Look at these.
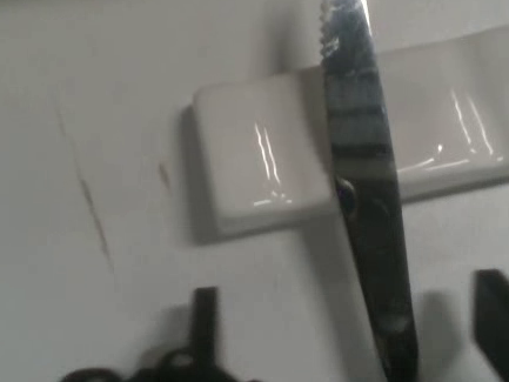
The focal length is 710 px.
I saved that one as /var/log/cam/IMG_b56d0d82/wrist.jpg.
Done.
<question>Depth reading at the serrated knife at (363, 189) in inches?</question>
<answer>7.8</answer>
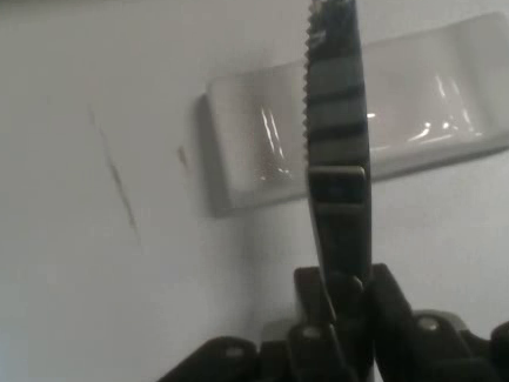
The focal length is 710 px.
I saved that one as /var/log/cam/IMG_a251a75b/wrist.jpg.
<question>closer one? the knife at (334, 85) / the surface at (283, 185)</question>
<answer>knife at (334, 85)</answer>
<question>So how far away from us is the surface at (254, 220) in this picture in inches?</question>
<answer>9.5</answer>
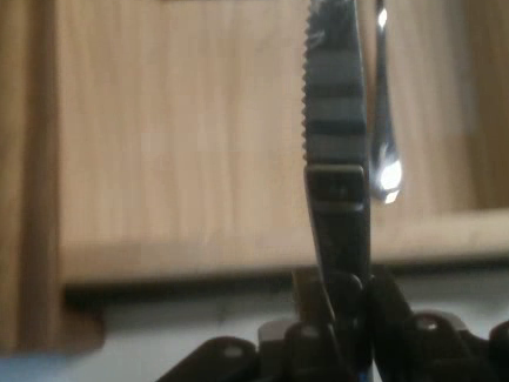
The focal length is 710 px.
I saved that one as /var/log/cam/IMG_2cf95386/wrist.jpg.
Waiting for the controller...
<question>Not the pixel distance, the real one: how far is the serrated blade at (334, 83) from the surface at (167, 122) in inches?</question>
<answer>10.7</answer>
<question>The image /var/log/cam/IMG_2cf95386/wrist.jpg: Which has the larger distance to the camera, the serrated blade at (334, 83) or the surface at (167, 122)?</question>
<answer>surface at (167, 122)</answer>
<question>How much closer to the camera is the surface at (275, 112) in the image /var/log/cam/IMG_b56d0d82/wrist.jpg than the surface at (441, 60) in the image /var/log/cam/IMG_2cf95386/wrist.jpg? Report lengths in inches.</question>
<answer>9.6</answer>
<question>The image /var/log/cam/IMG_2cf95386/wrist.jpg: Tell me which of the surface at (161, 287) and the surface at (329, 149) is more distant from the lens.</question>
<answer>surface at (161, 287)</answer>
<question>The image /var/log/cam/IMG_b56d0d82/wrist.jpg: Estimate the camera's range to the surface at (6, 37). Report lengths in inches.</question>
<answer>8.7</answer>
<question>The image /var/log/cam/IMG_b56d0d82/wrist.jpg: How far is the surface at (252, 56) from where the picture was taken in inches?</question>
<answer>8.9</answer>
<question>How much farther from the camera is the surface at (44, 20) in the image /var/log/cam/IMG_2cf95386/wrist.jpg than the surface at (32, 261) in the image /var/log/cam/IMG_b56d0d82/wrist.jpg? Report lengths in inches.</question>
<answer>4.3</answer>
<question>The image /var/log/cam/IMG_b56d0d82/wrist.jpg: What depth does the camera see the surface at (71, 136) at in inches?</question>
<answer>8.5</answer>
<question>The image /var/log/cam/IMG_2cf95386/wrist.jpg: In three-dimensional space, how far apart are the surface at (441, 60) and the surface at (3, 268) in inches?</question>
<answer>11.5</answer>
